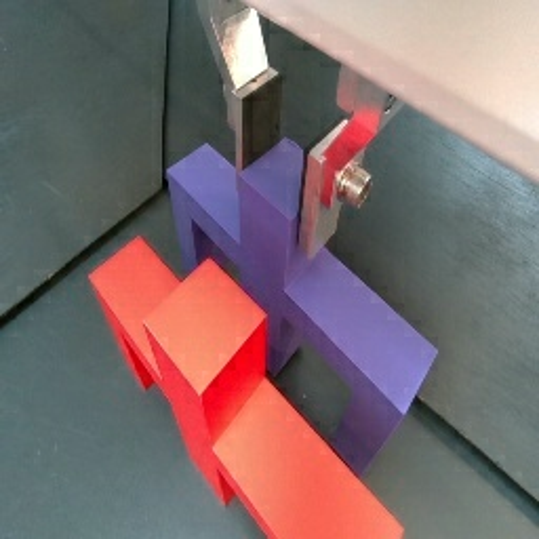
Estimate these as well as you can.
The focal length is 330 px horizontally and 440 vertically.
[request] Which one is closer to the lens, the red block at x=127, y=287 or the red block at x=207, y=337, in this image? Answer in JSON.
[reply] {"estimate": "red block at x=207, y=337"}
